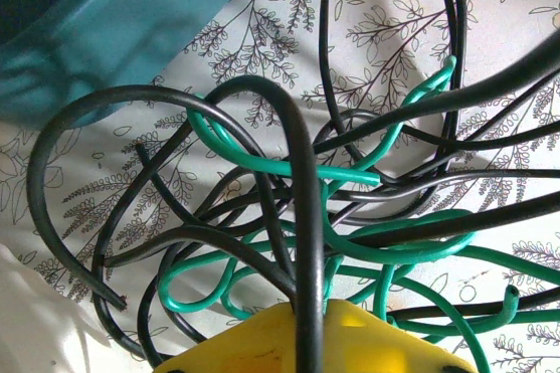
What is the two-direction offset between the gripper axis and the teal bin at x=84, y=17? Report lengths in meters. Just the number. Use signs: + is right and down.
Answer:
-0.058, -0.066
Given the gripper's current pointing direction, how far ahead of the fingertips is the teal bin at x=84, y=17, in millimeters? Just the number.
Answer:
36
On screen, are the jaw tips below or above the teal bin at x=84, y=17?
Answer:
below
